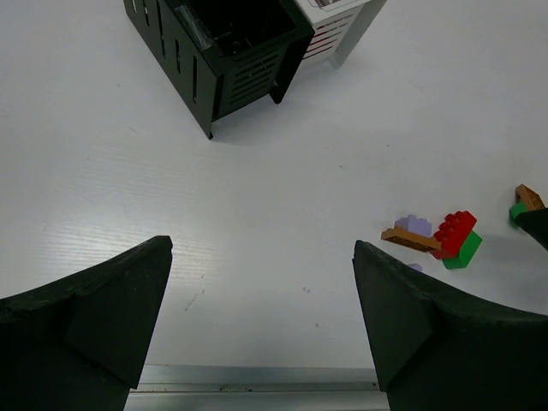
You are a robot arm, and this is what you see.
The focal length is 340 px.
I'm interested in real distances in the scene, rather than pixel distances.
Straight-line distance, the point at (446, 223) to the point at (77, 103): 465 mm.
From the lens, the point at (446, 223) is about 432 mm away.
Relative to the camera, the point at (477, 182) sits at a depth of 475 mm.
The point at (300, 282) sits 386 mm from the camera.
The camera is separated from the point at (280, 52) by 317 mm.
